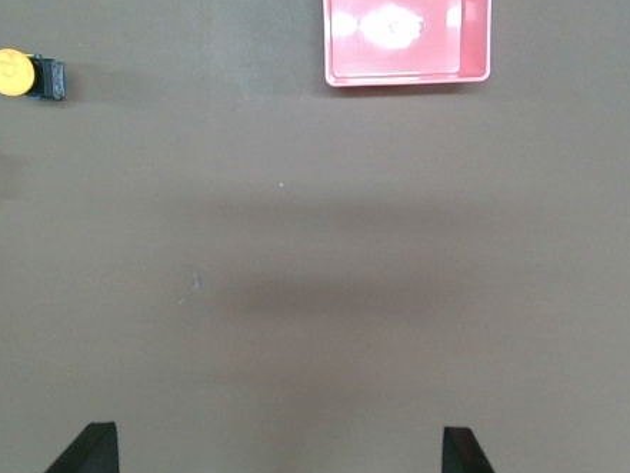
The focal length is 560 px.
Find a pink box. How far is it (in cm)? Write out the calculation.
Position in the image: (406, 9)
Endpoints: (325, 19), (490, 13)
Span in the image = √((490 - 325)² + (19 - 13)²) = 165 px
Real span ≈ 15.2 cm
Distance from the camera = focal length × real span / span in the image = 560 × 15.2 / 165 = 51.6 cm
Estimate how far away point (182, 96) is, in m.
0.549
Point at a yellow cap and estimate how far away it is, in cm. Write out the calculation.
Position in the image: (9, 69)
Endpoints: (10, 49), (10, 95)
Span in the image = 95 - 49 = 46 px
Real span ≈ 3.8 cm
Distance from the camera = focal length × real span / span in the image = 560 × 3.8 / 46 = 46.3 cm
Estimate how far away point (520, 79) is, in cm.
55.2
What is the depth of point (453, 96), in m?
0.554
